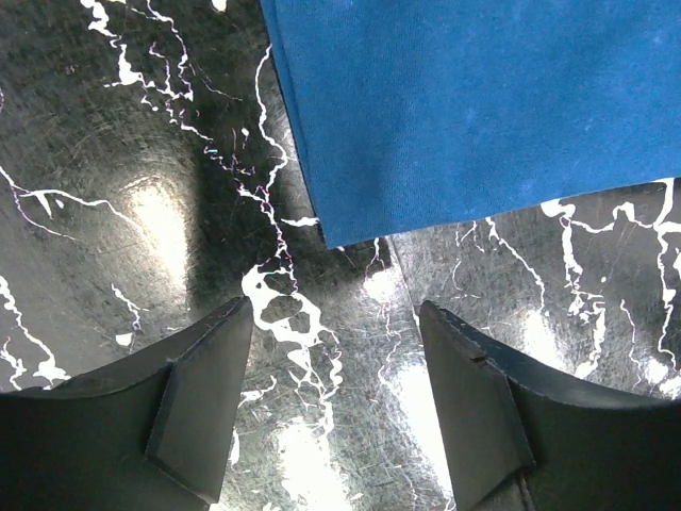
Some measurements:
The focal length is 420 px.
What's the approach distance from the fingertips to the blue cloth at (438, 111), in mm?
That'd be 53 mm.
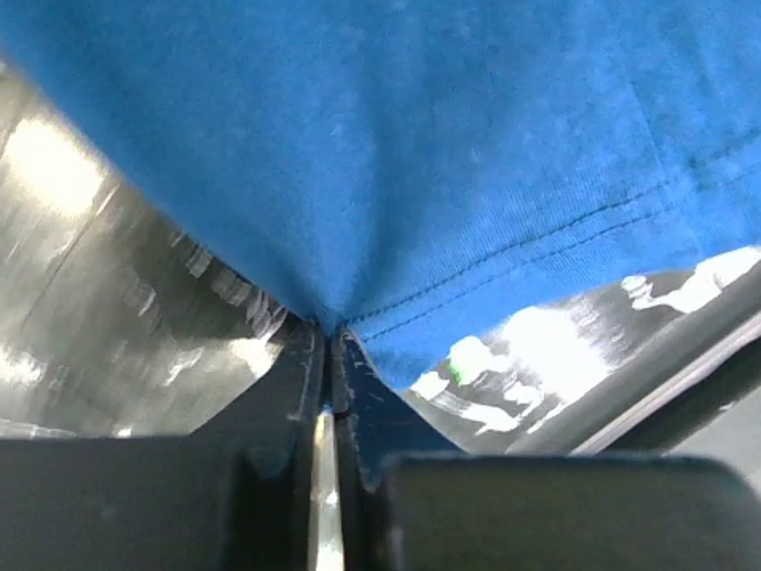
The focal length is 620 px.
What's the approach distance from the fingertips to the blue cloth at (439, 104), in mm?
That'd be 25 mm.
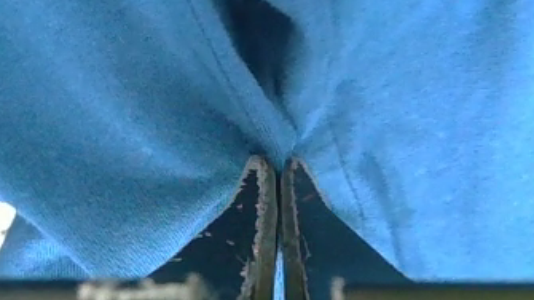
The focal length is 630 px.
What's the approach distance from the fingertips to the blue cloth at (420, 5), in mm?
That'd be 20 mm.
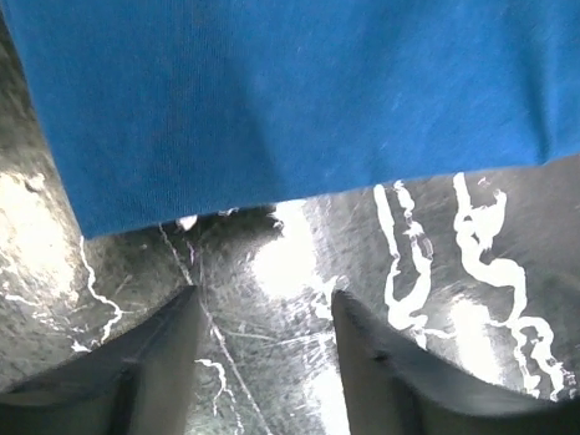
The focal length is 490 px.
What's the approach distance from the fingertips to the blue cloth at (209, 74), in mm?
That'd be 38 mm.
